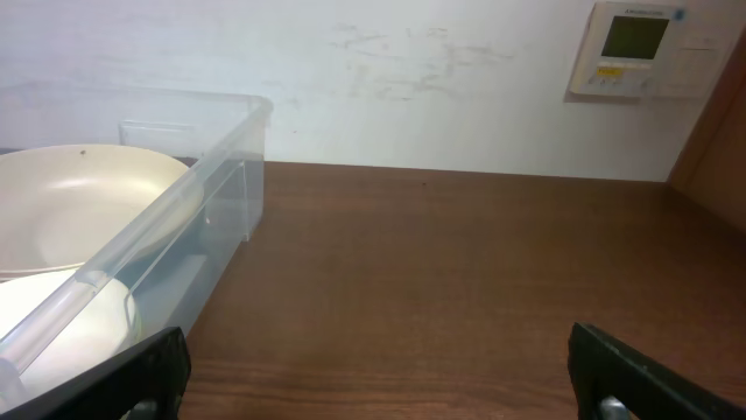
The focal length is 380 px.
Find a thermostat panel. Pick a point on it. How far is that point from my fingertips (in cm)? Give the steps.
Where the fingertips would meet: at (368, 347), depth ≈ 9.5 cm
Thermostat panel: at (640, 47), depth ≈ 53.8 cm
Ahead = object depth − fingertip depth = 53.8 − 9.5 = 44.3 cm
Right of the fingertips ≈ 39.0 cm
Down from the fingertips ≈ -26.7 cm
Total distance = √(ahead² + right² + down²) = √(44.3² + 39.0² + (-26.7)²) = 64.8 cm
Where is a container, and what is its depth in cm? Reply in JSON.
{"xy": [175, 222], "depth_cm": 23.8}
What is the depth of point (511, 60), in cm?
55.3
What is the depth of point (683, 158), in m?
0.627
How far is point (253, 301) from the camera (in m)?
0.341
